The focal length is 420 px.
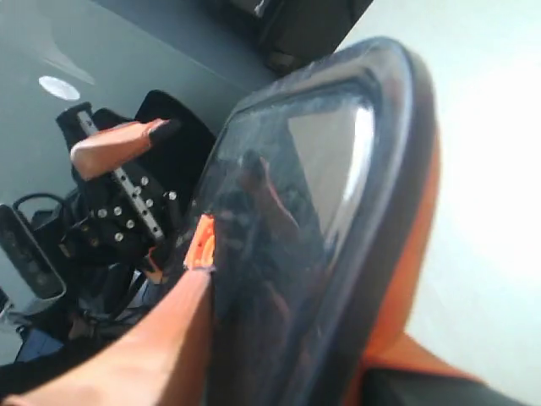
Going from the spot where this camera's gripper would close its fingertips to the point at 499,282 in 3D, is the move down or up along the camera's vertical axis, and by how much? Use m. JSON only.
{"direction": "down", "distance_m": 0.046}

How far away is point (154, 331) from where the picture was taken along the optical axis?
82 mm

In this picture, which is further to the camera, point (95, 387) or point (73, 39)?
point (73, 39)

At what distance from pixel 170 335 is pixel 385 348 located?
4.0 centimetres

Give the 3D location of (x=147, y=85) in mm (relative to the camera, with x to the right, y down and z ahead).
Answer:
(-343, -281, 1178)

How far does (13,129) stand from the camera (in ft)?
3.660

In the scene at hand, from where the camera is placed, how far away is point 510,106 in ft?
1.296

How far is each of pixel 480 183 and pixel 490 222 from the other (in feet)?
0.138

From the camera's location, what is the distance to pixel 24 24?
1050mm

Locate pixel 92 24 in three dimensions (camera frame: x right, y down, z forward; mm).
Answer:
(-462, -420, 1100)

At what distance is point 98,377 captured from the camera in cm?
6.6

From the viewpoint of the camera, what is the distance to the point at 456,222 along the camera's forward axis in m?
0.391

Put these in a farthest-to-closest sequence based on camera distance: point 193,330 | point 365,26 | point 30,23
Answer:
point 30,23 > point 365,26 > point 193,330

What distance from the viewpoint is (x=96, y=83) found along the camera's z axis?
1.139m

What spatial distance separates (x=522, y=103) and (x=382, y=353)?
0.390 m

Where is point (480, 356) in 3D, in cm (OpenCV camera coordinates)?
(16.2, 13.1, 32.2)

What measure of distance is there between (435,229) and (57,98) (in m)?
1.056

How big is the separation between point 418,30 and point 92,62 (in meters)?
0.881

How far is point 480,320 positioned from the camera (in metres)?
0.334

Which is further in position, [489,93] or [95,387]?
[489,93]

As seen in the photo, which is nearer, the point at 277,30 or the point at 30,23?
the point at 30,23

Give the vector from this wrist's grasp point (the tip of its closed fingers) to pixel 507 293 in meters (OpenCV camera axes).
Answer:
(0.185, 0.052, 0.205)

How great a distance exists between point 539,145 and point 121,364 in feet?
1.264

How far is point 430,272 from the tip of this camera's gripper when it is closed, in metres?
0.315

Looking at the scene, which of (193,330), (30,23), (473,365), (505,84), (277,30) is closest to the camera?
(193,330)

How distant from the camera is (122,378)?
6.6cm

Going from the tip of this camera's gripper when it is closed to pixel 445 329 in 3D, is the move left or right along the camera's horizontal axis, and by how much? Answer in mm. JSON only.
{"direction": "right", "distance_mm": 150}
